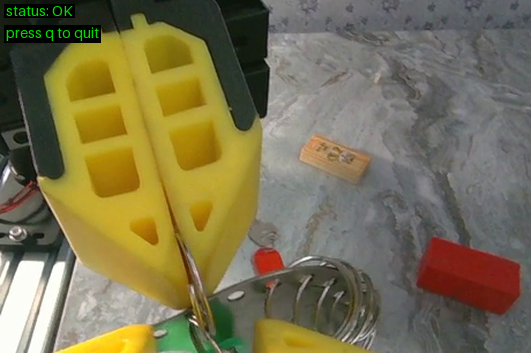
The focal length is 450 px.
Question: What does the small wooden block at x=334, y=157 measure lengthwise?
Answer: 62 mm

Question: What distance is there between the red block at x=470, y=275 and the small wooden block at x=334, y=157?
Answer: 156 mm

